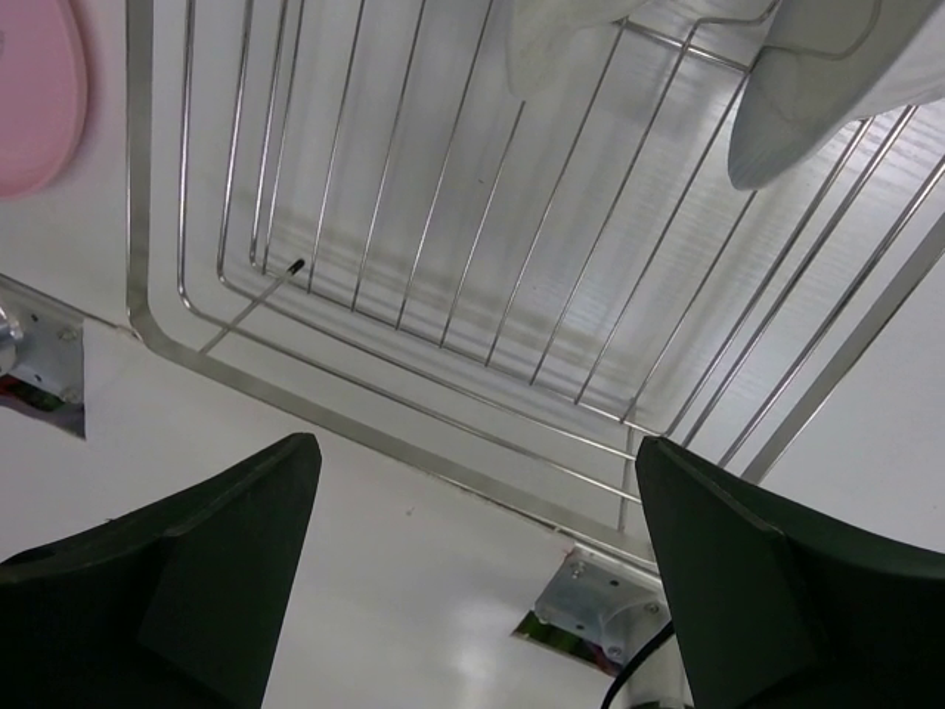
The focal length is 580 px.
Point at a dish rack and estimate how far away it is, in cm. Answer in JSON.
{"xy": [539, 284], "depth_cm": 34.3}
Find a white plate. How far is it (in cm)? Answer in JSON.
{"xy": [808, 74], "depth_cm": 20.5}
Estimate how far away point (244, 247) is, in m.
0.379
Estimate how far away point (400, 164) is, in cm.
32.9
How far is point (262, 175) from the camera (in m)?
0.348
